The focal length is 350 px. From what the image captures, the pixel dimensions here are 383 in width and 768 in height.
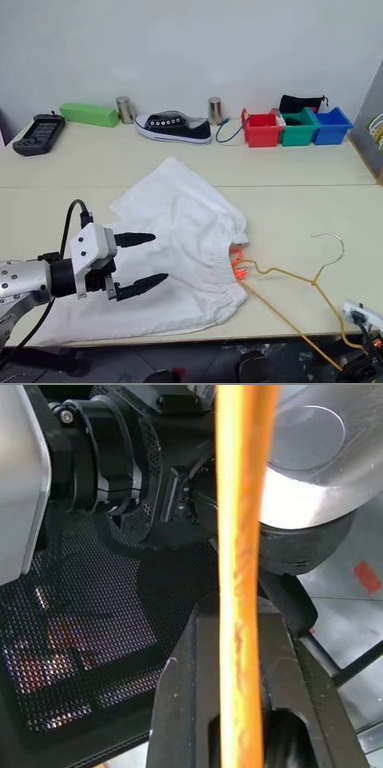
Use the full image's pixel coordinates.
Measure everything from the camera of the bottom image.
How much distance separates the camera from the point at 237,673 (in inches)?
2.34

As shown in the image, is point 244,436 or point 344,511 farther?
point 344,511

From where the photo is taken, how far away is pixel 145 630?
628mm

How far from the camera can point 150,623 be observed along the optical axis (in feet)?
2.085

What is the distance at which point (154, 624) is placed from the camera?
2.087 feet

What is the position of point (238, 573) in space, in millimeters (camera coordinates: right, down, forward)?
(8, 0, 60)

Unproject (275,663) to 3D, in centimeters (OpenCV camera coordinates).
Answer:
(1.7, 1.7, 6.8)

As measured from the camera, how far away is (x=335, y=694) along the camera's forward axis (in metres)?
0.066

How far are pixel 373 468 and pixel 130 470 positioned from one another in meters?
0.138

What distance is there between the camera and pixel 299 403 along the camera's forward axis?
20.7 cm

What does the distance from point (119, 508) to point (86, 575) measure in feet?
1.538

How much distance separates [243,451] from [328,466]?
15.6 centimetres

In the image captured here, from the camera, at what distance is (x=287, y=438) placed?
0.199 metres

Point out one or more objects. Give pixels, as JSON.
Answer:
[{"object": "wire", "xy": [238, 581]}]

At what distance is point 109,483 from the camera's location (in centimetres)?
17.6

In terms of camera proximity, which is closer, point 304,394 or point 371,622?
point 304,394

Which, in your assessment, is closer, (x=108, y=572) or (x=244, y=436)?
(x=244, y=436)

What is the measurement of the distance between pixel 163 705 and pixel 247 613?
2.3cm
